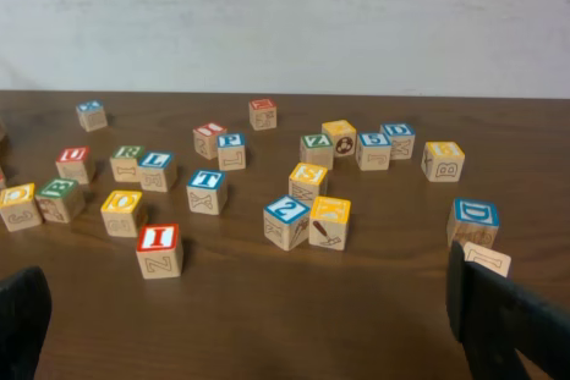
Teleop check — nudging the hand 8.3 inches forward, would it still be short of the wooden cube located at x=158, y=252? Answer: no
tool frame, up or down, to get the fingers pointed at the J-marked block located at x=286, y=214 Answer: down
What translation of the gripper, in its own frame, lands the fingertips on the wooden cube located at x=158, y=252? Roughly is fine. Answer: left: 3 inches; down: 5 inches; forward: 7 inches
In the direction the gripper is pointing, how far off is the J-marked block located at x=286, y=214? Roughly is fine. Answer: ~8 inches
